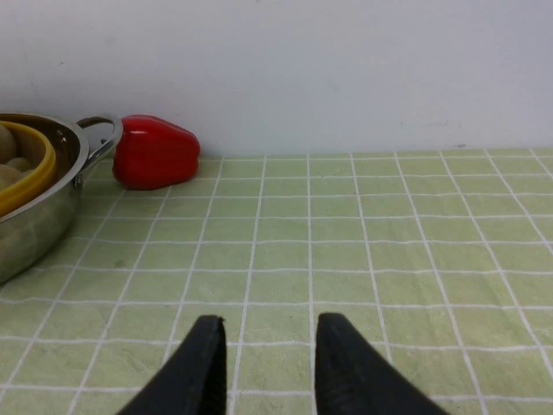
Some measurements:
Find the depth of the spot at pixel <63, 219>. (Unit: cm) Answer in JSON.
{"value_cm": 43.4}
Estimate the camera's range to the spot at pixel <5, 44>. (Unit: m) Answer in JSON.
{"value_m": 0.535}
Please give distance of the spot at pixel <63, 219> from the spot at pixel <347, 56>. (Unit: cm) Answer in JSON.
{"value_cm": 31.6}
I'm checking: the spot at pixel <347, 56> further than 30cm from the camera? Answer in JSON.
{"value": true}
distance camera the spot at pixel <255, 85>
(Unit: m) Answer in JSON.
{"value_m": 0.557}
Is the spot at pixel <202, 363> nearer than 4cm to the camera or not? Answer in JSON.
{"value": false}
